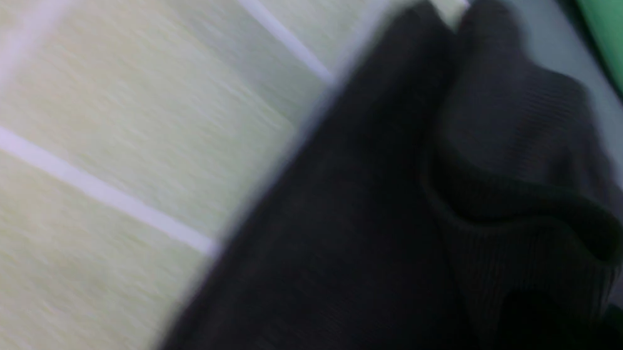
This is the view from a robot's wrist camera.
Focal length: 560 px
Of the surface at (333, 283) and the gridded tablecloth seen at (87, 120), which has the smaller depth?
The gridded tablecloth seen at (87, 120)

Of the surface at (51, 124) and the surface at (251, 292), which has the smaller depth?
The surface at (51, 124)

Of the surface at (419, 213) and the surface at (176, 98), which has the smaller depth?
The surface at (176, 98)

